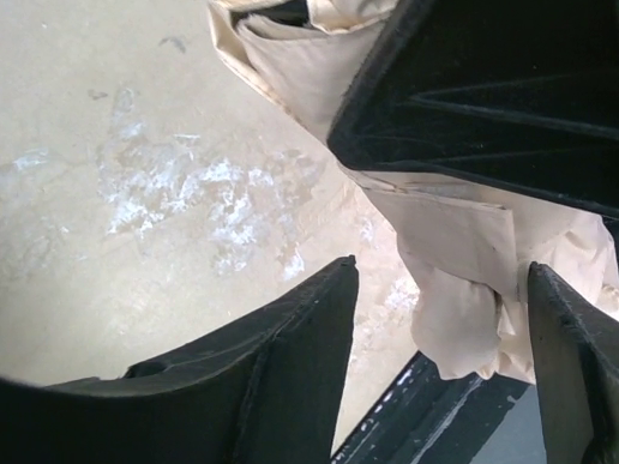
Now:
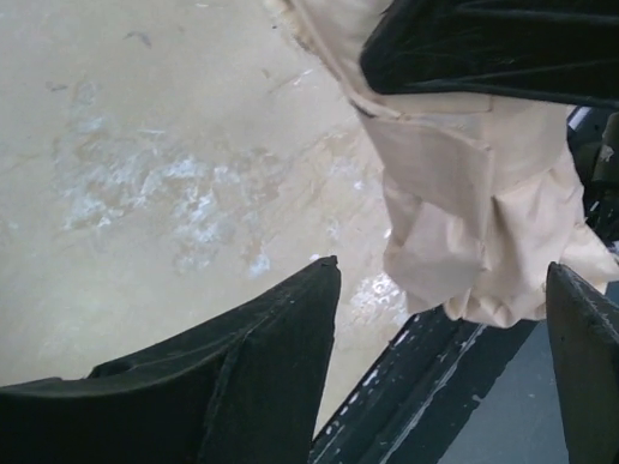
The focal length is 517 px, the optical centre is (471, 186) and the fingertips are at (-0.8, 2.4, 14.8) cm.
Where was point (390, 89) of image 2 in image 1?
[363, 167]
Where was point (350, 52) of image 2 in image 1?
[319, 131]
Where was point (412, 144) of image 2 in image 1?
[414, 214]
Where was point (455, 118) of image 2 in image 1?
[451, 188]
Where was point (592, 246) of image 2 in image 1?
out of view
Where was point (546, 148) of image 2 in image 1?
[558, 213]
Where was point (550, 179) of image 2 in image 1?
[568, 242]
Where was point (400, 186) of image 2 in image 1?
[410, 251]
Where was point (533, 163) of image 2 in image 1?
[549, 227]
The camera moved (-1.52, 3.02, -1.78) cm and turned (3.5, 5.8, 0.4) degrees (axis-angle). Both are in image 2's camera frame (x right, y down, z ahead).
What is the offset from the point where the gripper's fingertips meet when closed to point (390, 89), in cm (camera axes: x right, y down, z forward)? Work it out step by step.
Same point in image 1: (363, 167)
Lens distortion: small
Corrected for the turn = (363, 167) rotated by (-3.5, -5.8, -0.4) degrees = (307, 199)
Disparity in y = 199 - 89 = 110 px
Pixels from centre = 199 - 186 = 13 px
Depth = (focal length · move down - pixels from centre · move ahead) / disparity = (517 · 3.02 - 13 · (-1.78)) / 110 = (1561.34 - (-23.14)) / 110 = 1584.48 / 110 = 14.4 cm
Right of the camera = (x - centre x) · depth / focal length = (390 - 471) · 14.4 / 517 = -2.3 cm
Down from the camera = (y - centre y) · depth / focal length = (89 - 186) · 14.4 / 517 = -2.7 cm
From the fingertips = (right, down, depth) - fingertips = (-2.3, -2.7, 14.4) - (-0.8, 2.4, 14.8) = (-1.5, -5.1, -0.4) cm
Is that point where the fingertips would close? no
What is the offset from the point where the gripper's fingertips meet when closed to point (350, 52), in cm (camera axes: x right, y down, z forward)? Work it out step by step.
Same point in image 1: (319, 131)
Lens distortion: small
Corrected for the turn = (319, 131) rotated by (-3.5, -5.8, -0.4) degrees = (261, 163)
Disparity in y = 163 - 52 = 111 px
Pixels from centre = 163 - 186 = -23 px
Depth = (focal length · move down - pixels from centre · move ahead) / disparity = (517 · 3.02 - (-23) · (-1.78)) / 111 = (1561.34 - 40.94) / 111 = 1520.4 / 111 = 13.7 cm
Right of the camera = (x - centre x) · depth / focal length = (350 - 471) · 13.7 / 517 = -3.2 cm
Down from the camera = (y - centre y) · depth / focal length = (52 - 186) · 13.7 / 517 = -3.6 cm
From the fingertips = (right, down, depth) - fingertips = (-3.2, -3.6, 13.7) - (-0.8, 2.4, 14.8) = (-2.4, -6.0, -1.1) cm
Is that point where the fingertips would close? no
